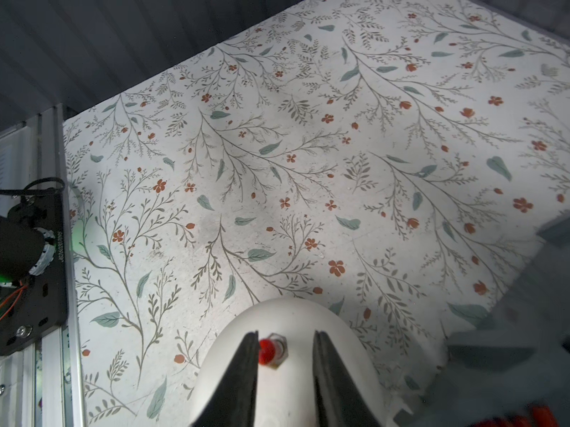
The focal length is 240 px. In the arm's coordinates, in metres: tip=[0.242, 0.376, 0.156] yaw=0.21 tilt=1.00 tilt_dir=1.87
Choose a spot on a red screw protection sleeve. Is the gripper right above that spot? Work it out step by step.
Red screw protection sleeve: at (267, 350)
Spot straight below the gripper: (297, 349)
Error right in the image ≈ -0.012 m
Error up in the image ≈ 0.000 m
Image right, in the arm's axes = (cos(yaw), sin(yaw)) = (cos(0.21), sin(0.21)) = (0.978, 0.208)
Image up, in the arm's axes = (-sin(yaw), cos(yaw)) = (-0.208, 0.978)
Move = error right × image right + error up × image up = -0.012 × (0.978, 0.208) + 0.000 × (-0.208, 0.978) = (-0.012, -0.002) m
Target = tip + move = (0.242, 0.376) + (-0.012, -0.002) = (0.230, 0.374) m
Distance to move = √((-0.012)² + (-0.002)²) = 0.012 m
Lined up (within 0.02 m)? 0.012 < 0.02, so yes
